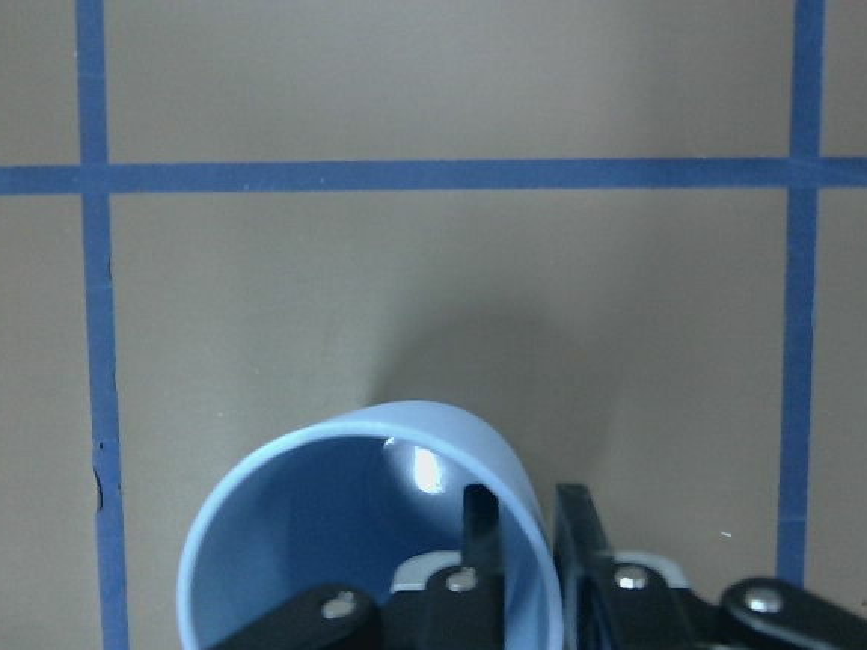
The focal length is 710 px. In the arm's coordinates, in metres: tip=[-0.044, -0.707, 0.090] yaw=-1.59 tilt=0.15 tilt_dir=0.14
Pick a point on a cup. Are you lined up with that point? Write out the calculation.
Cup: at (353, 493)
Where the gripper would land: (528, 530)
Offset right in the image ≈ -0.054 m
Offset up in the image ≈ -0.007 m, ignoring height (the point only appears above the landing spot because of the viewpoint)
Image right, in the arm's axes = (cos(yaw), sin(yaw)) = (cos(-1.59), sin(-1.59)) = (-0.019, -1.000)
Image up, in the arm's axes = (-sin(yaw), cos(yaw)) = (1.000, -0.019)
Move = offset right · image right + offset up · image up = -0.054 · (-0.019, -1.000) + (-0.007) · (1.000, -0.019) = (-0.006, 0.054) m
Goal = tip + move = (-0.044, -0.707) + (-0.006, 0.054) = (-0.050, -0.653) m
Length of the move = √((-0.006)² + 0.054²) = 0.054 m
Lined up (within 0.02 m)? 0.054 ≥ 0.02, so no
